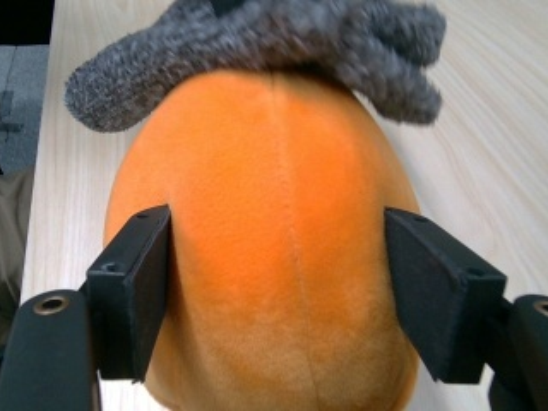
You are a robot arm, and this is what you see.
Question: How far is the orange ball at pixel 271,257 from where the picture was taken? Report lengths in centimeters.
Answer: The orange ball at pixel 271,257 sits about 8.0 centimeters away.

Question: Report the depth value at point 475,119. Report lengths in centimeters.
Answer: Close to 27.0 centimeters.

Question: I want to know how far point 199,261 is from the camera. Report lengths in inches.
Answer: Looks like 3.3 inches.

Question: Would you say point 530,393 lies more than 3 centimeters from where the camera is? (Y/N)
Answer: Y

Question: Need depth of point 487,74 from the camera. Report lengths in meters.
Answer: Close to 0.301 meters.

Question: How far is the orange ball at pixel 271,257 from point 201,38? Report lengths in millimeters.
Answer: Close to 77 millimeters.

